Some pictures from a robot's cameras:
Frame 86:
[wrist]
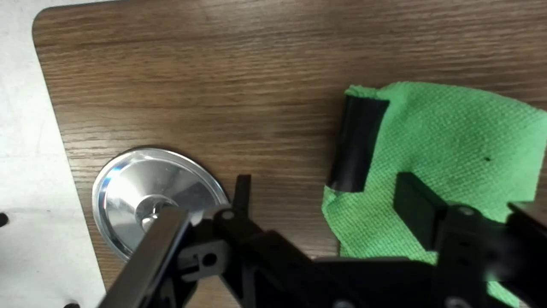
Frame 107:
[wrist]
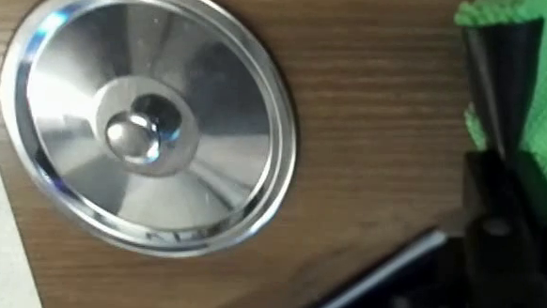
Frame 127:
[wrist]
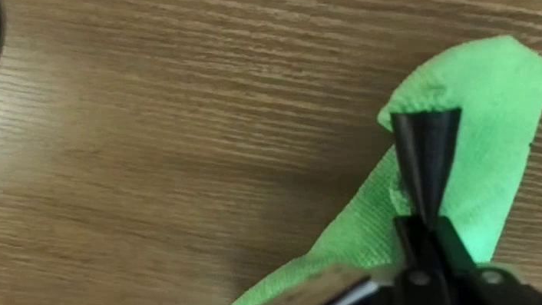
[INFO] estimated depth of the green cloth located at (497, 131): 0.169 m
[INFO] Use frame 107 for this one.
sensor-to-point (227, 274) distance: 0.268 m
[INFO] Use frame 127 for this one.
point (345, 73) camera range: 0.243 m
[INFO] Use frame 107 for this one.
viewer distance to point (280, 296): 0.108 m
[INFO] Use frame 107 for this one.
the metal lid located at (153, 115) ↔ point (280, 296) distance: 0.144 m
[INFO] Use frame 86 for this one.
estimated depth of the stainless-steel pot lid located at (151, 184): 0.215 m
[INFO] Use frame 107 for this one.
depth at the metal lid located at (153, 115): 0.241 m
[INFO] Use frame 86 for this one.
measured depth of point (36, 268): 1.361 m
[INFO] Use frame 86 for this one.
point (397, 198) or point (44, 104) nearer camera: point (397, 198)
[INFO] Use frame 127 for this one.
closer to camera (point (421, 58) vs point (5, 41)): point (421, 58)
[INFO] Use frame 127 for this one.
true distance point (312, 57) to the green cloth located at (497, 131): 0.097 m
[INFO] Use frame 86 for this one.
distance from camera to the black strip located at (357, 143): 0.169 m
